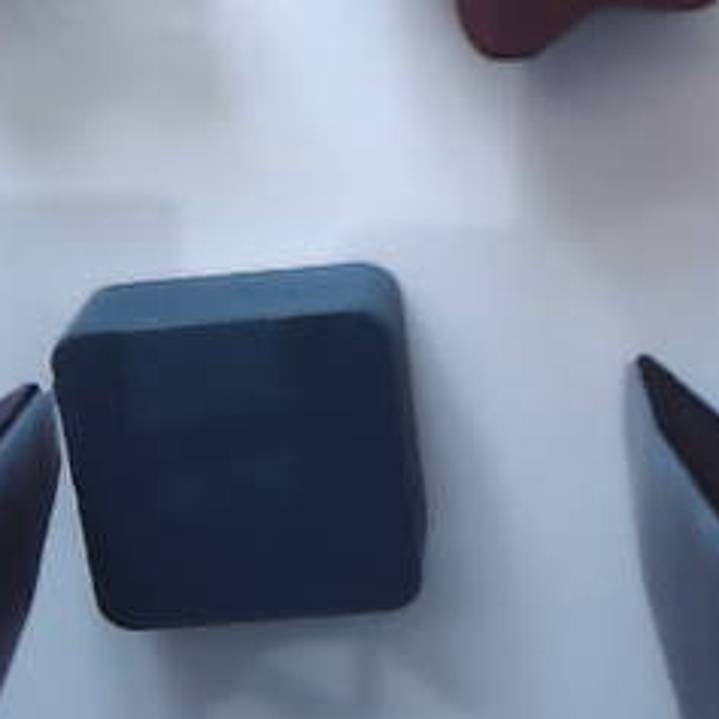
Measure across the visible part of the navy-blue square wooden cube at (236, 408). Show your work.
Actual size ≈ 3.4 cm
Edges: (225, 278), (255, 617)
Apparent size = √((255 − 225)² + (617 − 278)²) = 340 px
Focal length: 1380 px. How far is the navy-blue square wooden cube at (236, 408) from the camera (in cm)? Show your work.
Distance = focal length × actual size / apparent size = 1380 × 3.4 / 340 = 13.8 cm
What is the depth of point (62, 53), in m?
0.14
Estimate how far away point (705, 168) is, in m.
0.14
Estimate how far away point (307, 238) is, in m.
0.14
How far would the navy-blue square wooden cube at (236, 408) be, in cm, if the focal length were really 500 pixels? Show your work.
Distance = focal length × actual size / apparent size = 500 × 3.4 / 340 = 5.0 cm
